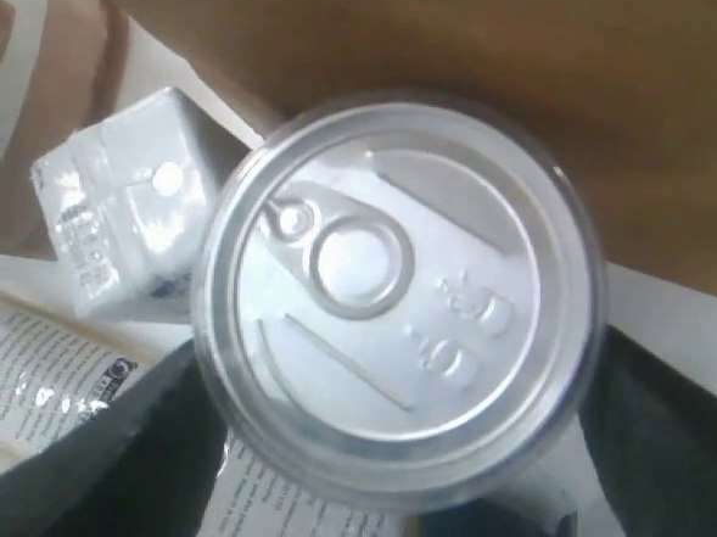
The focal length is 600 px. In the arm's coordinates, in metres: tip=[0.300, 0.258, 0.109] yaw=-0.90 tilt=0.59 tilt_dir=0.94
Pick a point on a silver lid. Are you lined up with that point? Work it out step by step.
Silver lid: at (398, 296)
Spot straight below the gripper: (395, 388)
Error right in the image ≈ 0.004 m
Error up in the image ≈ 0.016 m
Image right, in the arm's axes = (cos(yaw), sin(yaw)) = (cos(-0.90), sin(-0.90)) = (0.622, -0.783)
Image up, in the arm's axes = (-sin(yaw), cos(yaw)) = (0.783, 0.622)
Move = error right * image right + error up * image up = 0.004 * (0.622, -0.783) + 0.016 * (0.783, 0.622) = (0.015, 0.007) m
New position = tip + move = (0.300, 0.258) + (0.015, 0.007) = (0.315, 0.265) m
Length of the move = sqrt(0.015^2 + 0.007^2) = 0.017 m
Lined up (within 0.02 m)? 0.017 < 0.02, so yes
